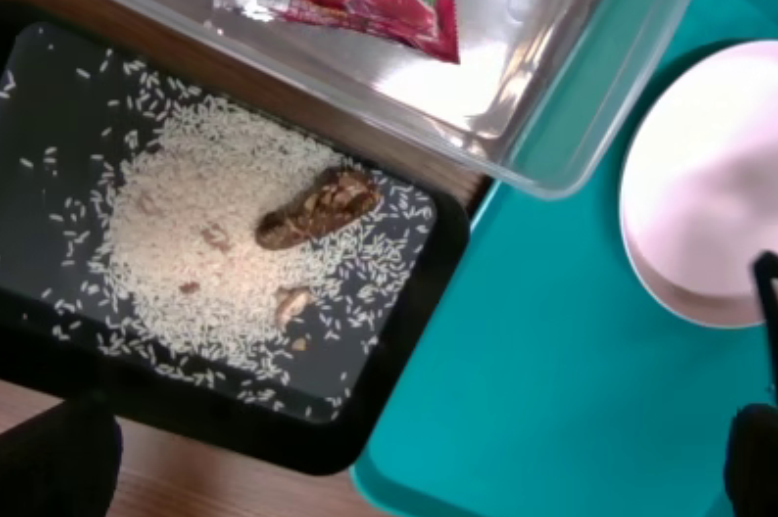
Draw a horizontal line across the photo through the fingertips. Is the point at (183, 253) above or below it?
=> Above.
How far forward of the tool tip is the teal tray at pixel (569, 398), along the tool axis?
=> 0.262 m.
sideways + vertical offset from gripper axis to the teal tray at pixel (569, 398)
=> Right: 0.099 m, then down: 0.240 m.
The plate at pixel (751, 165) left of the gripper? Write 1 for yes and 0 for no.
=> 0
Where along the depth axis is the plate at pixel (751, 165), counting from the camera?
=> 0.415 m.
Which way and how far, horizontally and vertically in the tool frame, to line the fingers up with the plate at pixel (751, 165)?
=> Right: 0.214 m, then down: 0.088 m.
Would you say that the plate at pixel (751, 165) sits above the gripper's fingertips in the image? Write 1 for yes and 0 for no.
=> 1.
